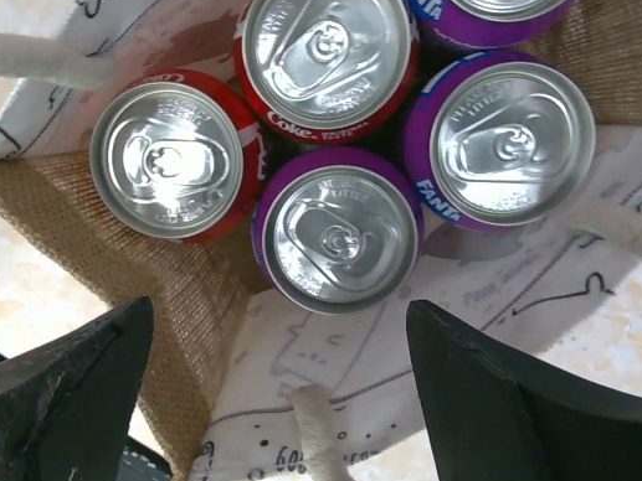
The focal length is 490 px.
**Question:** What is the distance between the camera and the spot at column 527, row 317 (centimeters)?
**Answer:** 15.2 cm

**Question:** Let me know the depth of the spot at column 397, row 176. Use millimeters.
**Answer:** 173 mm

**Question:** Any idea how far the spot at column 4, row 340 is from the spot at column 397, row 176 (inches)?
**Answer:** 11.1 in

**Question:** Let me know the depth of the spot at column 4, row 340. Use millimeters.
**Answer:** 303 mm

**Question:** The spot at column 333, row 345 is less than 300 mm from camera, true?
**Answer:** yes

